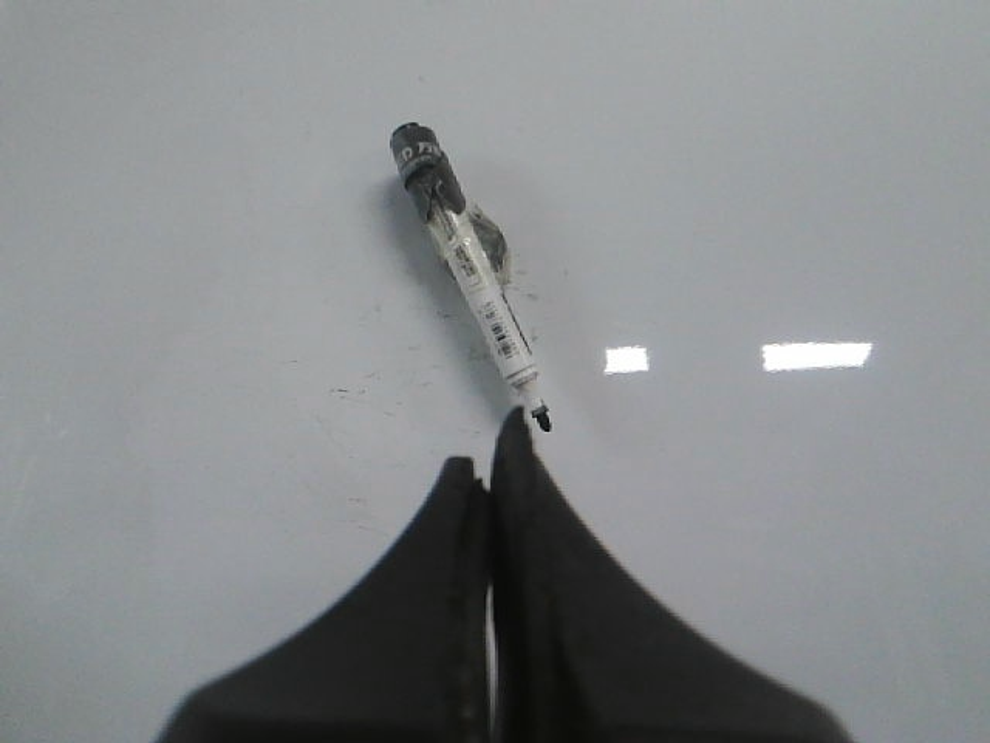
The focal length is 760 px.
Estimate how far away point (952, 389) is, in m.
0.314
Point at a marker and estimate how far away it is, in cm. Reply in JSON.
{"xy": [469, 240], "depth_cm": 30.8}
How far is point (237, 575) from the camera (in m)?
0.322
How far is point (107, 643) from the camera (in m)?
0.321
